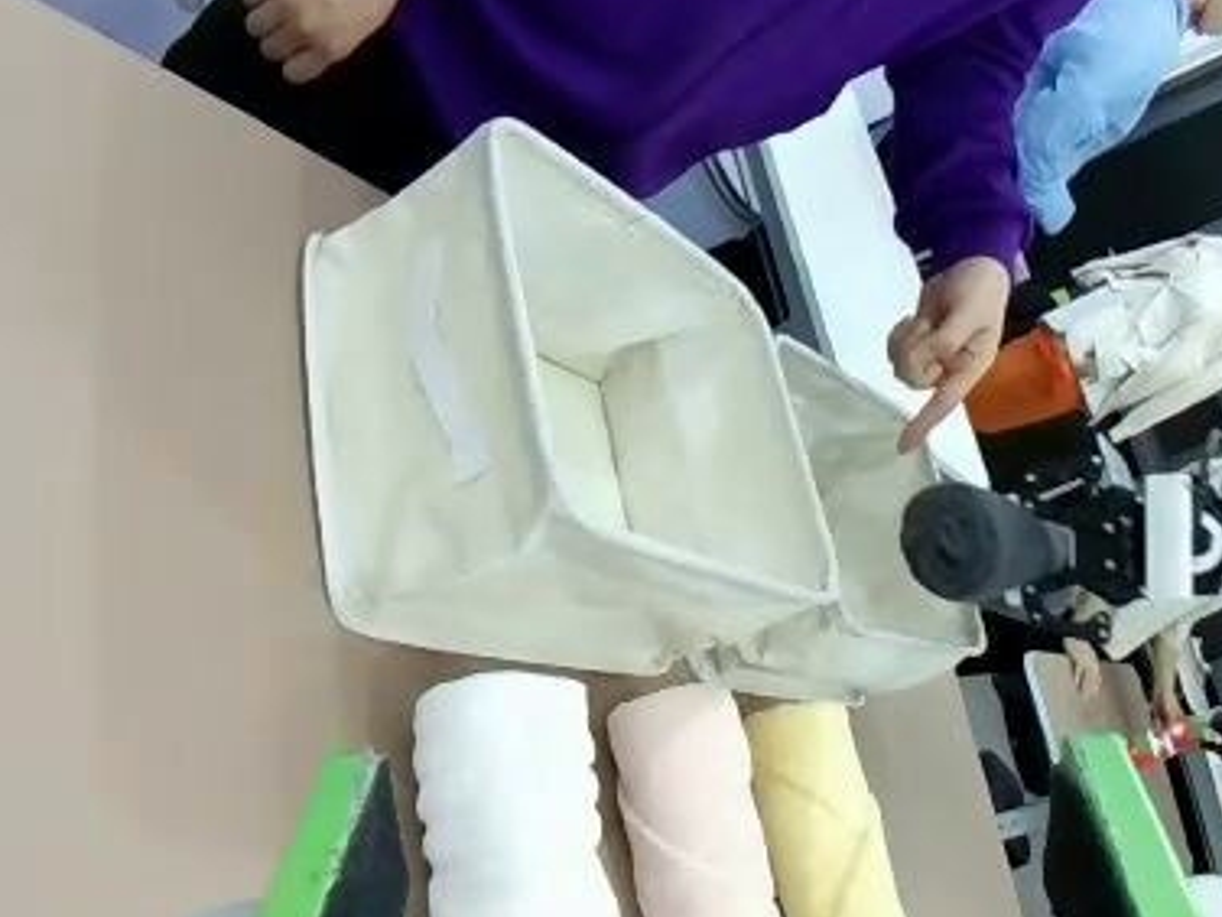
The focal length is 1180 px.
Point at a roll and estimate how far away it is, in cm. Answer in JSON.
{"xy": [693, 827], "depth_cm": 60.0}
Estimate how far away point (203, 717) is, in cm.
42.5
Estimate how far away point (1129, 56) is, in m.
2.004
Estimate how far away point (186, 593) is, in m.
0.441
